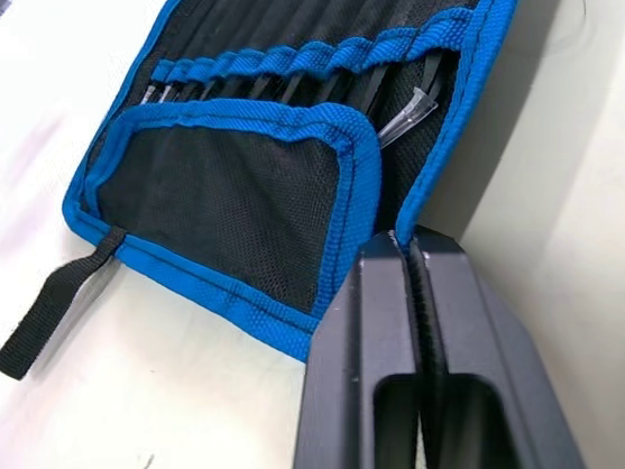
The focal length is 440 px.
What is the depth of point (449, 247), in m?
0.086
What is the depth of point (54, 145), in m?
0.306
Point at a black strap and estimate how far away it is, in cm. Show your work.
Location: (28, 339)
Edges: (42, 286), (69, 306)
Apparent span = √((69 − 42)² + (306 − 286)²) = 34 px
Physical span ≈ 1.5 cm
Distance from the camera = focal length × physical span / apparent span = 440 × 1.5 / 34 = 19.4 cm
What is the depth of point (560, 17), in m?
0.116
